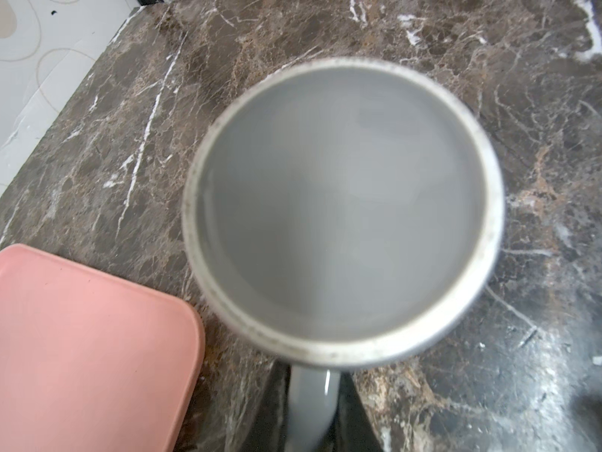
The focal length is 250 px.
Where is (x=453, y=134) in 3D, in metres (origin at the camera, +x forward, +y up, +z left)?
(0.060, 0.021, -0.037)

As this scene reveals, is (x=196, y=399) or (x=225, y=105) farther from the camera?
(x=225, y=105)

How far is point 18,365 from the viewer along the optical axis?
21.4 centimetres

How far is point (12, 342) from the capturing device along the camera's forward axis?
224 millimetres

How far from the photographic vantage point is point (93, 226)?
0.841 feet

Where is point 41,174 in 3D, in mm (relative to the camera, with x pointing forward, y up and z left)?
(319, 59, 319)

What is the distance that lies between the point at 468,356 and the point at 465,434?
0.034 meters

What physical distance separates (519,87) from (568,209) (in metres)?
0.094

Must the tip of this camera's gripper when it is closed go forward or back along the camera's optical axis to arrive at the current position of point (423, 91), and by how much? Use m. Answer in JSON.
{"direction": "back", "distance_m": 0.031}

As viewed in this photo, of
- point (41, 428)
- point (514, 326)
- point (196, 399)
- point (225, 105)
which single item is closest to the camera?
point (514, 326)

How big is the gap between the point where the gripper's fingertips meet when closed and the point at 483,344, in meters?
0.104

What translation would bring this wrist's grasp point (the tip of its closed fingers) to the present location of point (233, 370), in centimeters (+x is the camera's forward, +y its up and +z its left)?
(7.2, -3.7, 4.6)

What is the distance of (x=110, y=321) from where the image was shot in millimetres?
204

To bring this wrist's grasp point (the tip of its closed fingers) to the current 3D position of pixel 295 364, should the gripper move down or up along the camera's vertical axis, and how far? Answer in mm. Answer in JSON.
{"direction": "up", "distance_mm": 25}

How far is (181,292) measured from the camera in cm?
19.9

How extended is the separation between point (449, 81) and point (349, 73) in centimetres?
18.1

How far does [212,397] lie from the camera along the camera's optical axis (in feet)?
0.538

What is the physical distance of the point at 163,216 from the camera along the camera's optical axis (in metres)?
0.235

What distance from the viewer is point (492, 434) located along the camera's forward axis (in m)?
0.120

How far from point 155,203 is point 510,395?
0.947 ft

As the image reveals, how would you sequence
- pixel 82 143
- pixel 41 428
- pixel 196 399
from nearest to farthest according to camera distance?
pixel 196 399, pixel 41 428, pixel 82 143

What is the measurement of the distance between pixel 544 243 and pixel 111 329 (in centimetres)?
30.1

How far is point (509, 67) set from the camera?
189mm

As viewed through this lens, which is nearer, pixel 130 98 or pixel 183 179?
pixel 183 179

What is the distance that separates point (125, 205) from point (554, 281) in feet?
1.111

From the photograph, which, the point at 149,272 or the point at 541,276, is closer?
the point at 541,276

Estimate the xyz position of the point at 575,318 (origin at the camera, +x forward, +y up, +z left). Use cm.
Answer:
(12.6, -4.5, -14.2)
